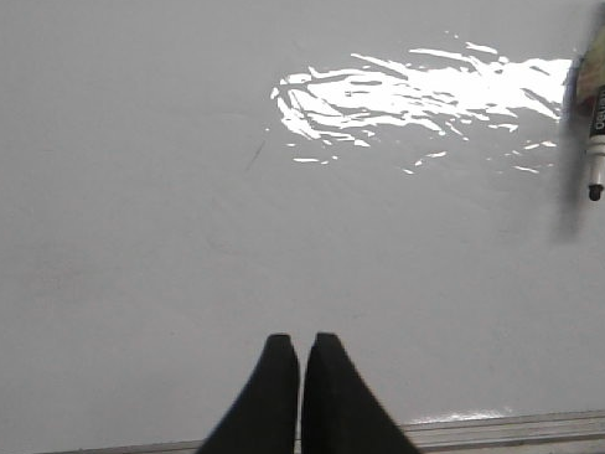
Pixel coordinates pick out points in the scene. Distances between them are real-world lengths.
[INFO] direct distance point (102, 60)–point (289, 305): 0.150 m
[INFO] point (402, 372) depth (from camera): 0.266 m
[INFO] point (406, 144) depth from viewpoint: 0.294 m
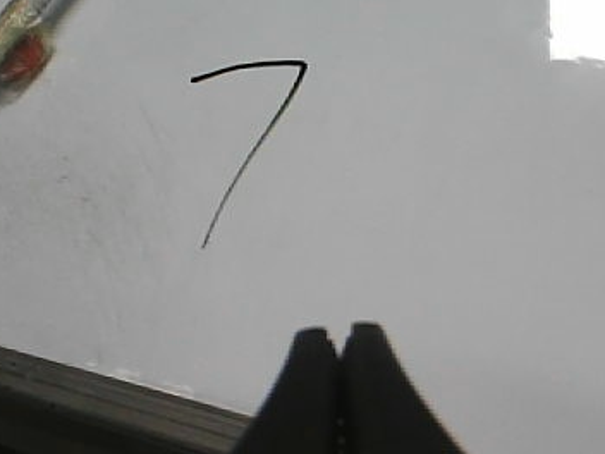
[INFO] direct distance point (439, 372)–point (52, 306): 0.193 m
[INFO] point (158, 300) depth (from camera): 0.396 m
[INFO] point (52, 306) depth from viewpoint: 0.417 m
